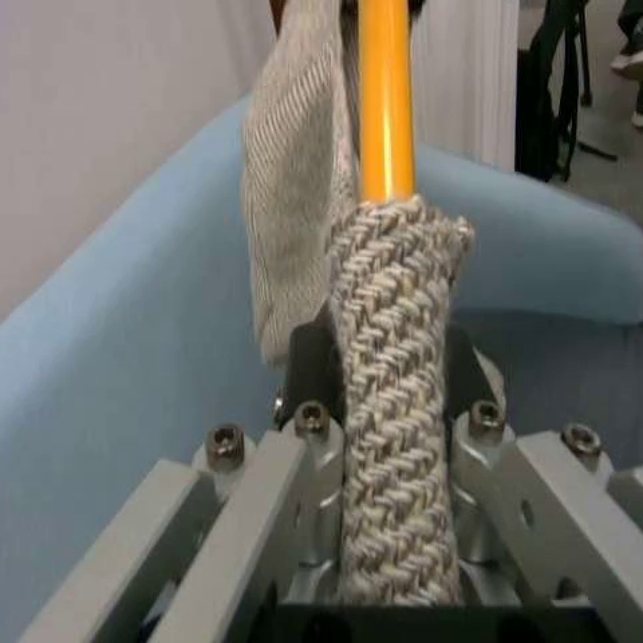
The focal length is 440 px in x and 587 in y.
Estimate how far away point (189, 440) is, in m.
0.601
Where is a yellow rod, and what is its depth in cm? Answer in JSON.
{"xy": [377, 36], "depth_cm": 12.7}
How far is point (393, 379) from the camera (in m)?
0.103
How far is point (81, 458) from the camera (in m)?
0.474
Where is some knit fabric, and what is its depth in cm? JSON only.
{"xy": [389, 418], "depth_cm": 10.1}
